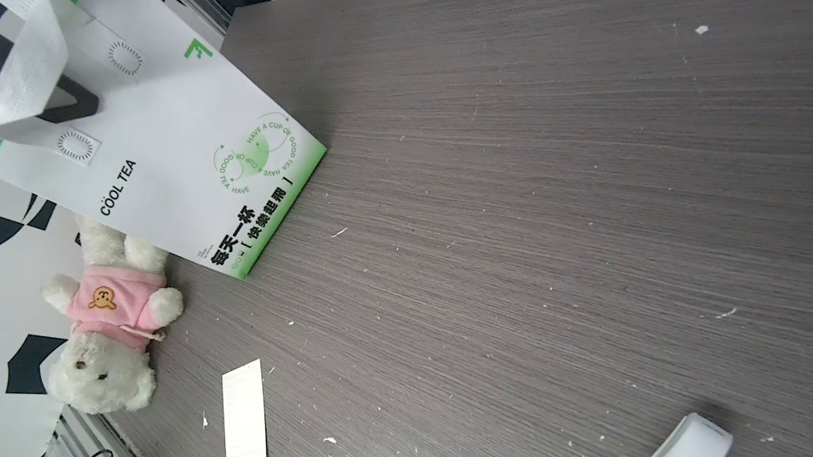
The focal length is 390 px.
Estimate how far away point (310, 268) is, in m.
0.47
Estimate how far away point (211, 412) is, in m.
0.51
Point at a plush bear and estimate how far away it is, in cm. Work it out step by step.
Pixel: (122, 304)
Opposite edges: (48, 301), (153, 339)
Size in pixels = √((153 − 48)² + (339 − 301)²) = 112 px
True size ≈ 16.4 cm
Depth = focal length × true size / size in pixels = 390 × 16.4 / 112 = 57.1 cm
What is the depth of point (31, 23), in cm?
27.0
